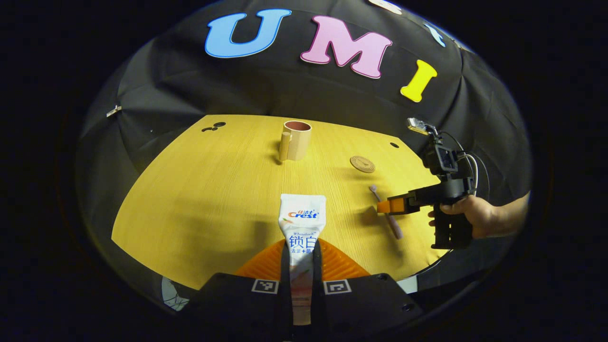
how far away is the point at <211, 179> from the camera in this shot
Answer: 31.4 centimetres
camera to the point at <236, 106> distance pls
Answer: 58.7 centimetres
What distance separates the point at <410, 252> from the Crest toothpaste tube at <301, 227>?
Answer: 29.0 centimetres
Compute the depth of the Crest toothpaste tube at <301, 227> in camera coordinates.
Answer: 13.3 centimetres
